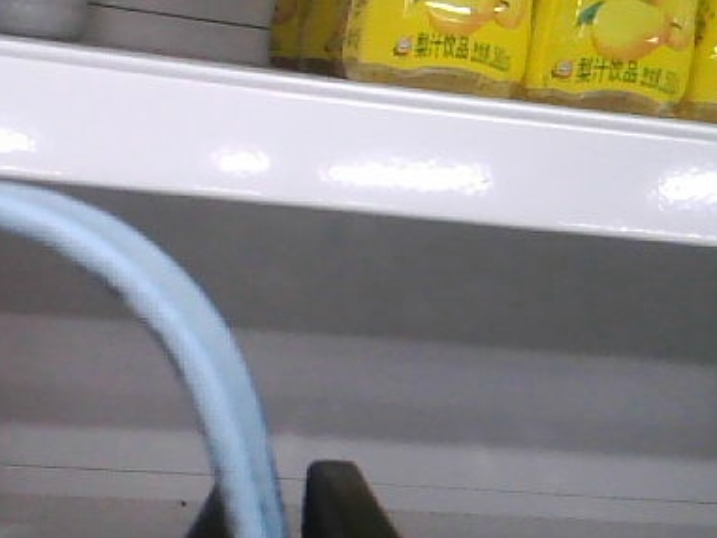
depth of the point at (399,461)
The depth of the point at (399,461) is 0.660 m.

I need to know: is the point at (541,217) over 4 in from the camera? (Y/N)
Y.

